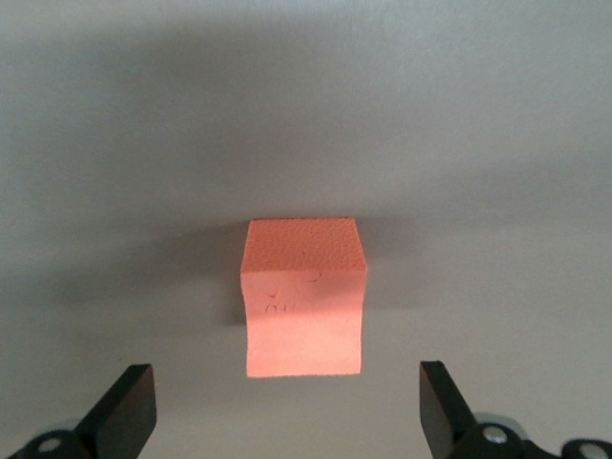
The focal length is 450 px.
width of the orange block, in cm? about 5.5cm
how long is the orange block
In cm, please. about 8.0cm
